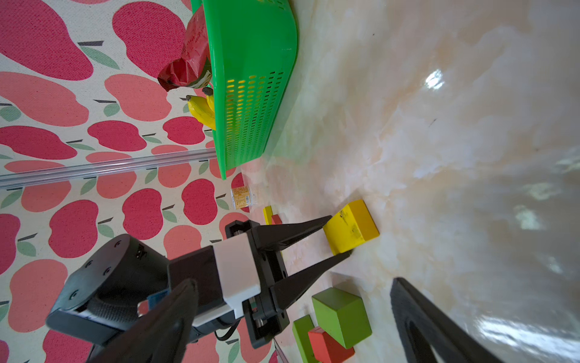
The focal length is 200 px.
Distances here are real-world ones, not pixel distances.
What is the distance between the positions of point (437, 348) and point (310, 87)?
21.4 centimetres

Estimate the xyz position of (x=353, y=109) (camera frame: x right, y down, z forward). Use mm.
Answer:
(51, -50, 165)

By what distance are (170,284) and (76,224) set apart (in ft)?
2.950

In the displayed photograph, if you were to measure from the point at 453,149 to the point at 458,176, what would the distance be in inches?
0.50

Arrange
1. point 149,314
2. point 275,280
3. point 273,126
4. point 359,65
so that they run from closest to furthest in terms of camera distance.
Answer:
point 149,314 < point 359,65 < point 275,280 < point 273,126

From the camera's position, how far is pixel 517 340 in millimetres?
91

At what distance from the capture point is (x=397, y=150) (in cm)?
13.4

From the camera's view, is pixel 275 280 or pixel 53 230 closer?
pixel 275 280

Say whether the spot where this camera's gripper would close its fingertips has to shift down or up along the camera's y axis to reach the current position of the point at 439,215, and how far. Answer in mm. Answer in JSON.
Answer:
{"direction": "up", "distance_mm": 29}

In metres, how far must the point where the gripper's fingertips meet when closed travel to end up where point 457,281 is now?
0.092

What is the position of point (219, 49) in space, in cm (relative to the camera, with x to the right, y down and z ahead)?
(-6.2, -10.0, 17.3)

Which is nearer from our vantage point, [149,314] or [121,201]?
[149,314]

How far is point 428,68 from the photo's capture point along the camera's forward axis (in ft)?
0.355

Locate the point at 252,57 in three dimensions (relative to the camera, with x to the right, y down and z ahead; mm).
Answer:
(-39, -112, 207)

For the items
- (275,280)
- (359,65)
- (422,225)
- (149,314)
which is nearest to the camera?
(149,314)

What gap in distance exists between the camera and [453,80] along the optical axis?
0.324 ft

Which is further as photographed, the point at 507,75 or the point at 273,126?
the point at 273,126

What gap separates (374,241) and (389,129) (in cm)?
8.5

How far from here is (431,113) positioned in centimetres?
11.0

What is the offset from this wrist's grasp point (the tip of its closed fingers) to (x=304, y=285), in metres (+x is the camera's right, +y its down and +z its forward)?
(0.012, 0.043, 0.090)

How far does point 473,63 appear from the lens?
0.091 metres

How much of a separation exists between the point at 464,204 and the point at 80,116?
0.848 meters

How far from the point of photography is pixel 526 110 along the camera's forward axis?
0.078 m

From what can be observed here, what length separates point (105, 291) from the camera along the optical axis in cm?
15.3

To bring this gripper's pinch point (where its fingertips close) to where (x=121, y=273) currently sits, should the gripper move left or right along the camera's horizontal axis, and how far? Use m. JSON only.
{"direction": "left", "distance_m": 0.132}

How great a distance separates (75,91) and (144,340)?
703 mm

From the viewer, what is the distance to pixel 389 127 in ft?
0.445
